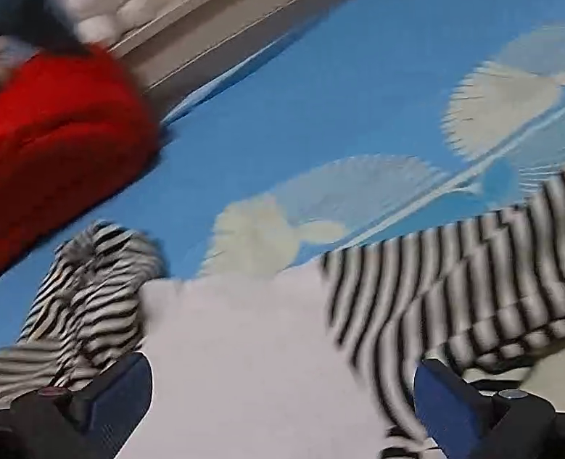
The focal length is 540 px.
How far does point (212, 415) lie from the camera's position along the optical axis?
35.9 cm

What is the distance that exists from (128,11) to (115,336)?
1003mm

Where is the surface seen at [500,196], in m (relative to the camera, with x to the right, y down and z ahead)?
(0.168, -0.026, 0.394)

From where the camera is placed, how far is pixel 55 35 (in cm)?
91.9

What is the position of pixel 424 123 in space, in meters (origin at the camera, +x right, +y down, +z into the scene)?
(0.144, -0.108, 0.530)

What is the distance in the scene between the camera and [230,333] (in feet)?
1.391

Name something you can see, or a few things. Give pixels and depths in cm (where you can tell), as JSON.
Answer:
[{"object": "striped garment", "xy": [542, 246]}, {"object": "blue bedcover", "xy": [324, 43], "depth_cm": 88.5}]

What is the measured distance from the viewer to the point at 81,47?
37.23 inches

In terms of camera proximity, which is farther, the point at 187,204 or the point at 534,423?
the point at 187,204

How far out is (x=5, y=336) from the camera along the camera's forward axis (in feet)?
2.224

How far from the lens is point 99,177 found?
838mm

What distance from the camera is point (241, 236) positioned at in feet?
1.801

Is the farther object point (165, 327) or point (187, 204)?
point (187, 204)

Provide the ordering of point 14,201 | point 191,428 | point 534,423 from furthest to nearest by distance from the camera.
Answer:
point 14,201 > point 191,428 > point 534,423

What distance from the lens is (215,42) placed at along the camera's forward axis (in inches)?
49.09

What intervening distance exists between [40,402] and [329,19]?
1001 mm

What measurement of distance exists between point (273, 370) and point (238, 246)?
191 millimetres

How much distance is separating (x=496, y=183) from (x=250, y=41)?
0.835 metres
